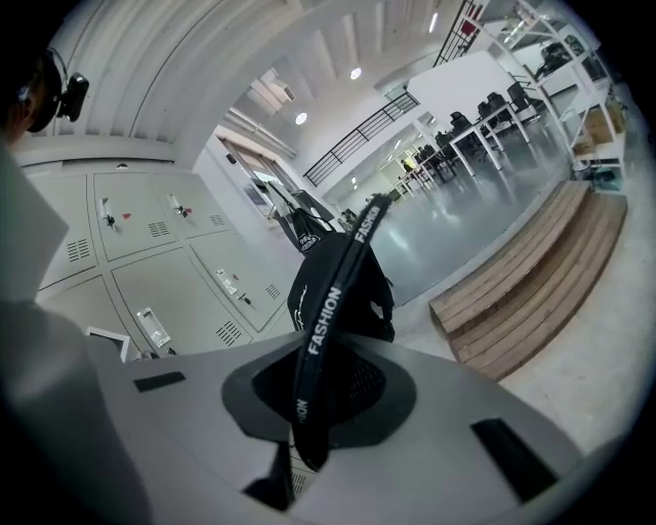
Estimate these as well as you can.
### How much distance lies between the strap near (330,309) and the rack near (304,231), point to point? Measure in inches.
44.1 inches

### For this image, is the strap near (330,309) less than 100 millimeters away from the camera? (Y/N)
Y

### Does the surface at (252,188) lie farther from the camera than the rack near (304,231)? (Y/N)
Y

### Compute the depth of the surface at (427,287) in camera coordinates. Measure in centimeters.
105.2 centimeters

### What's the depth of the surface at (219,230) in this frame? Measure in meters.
0.642 meters

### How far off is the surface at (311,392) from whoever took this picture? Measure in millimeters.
63 millimeters

